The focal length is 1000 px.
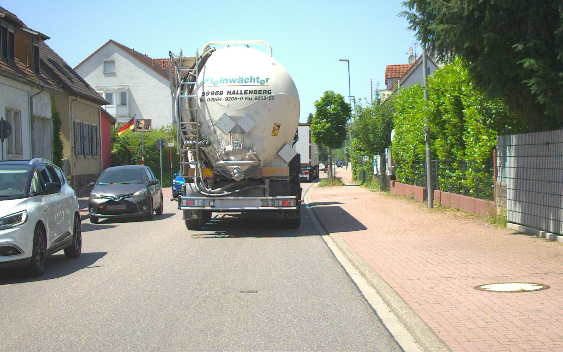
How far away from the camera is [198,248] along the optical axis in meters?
17.7

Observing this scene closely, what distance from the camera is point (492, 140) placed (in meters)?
20.8

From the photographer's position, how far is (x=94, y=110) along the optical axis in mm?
49735

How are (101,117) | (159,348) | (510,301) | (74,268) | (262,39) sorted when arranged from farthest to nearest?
(101,117) > (262,39) > (74,268) > (510,301) > (159,348)

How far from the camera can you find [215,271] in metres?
13.7

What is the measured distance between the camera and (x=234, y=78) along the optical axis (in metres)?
19.2

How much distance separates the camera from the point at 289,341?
8.35m

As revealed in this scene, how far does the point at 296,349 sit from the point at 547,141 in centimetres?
984

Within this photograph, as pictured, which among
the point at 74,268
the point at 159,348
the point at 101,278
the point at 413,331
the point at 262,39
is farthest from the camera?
the point at 262,39

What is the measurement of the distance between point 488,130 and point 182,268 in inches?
368

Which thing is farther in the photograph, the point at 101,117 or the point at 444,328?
the point at 101,117

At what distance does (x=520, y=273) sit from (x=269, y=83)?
8304 millimetres

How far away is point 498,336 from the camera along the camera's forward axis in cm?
814

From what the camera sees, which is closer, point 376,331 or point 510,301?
point 376,331

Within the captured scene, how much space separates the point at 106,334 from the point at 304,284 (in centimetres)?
401

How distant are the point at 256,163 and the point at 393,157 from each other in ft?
84.5

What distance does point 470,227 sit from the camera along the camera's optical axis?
19827 millimetres

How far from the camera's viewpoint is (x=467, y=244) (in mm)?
16255

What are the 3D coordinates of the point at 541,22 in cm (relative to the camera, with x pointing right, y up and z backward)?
(391, 223, -1502)

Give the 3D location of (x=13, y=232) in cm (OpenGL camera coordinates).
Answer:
(-349, -78, -1319)

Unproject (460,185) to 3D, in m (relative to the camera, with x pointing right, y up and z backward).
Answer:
(4.68, -0.33, -25.92)

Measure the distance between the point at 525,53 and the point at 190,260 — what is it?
234 inches

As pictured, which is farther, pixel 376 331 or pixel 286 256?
pixel 286 256
